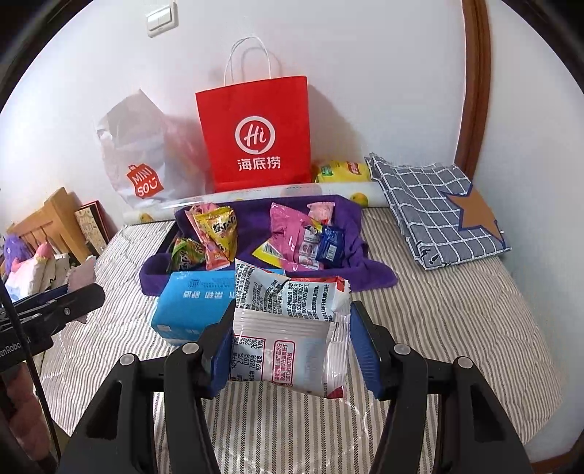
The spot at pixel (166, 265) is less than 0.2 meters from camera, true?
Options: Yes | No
No
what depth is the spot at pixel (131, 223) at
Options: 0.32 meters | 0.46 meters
0.46 meters
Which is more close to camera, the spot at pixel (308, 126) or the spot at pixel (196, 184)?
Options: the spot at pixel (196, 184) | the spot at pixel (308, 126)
the spot at pixel (308, 126)
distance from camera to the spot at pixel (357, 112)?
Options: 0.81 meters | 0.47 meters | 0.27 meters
0.47 meters
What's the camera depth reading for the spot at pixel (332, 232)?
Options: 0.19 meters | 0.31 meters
0.31 meters
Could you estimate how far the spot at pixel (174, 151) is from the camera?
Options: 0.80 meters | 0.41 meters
0.41 meters
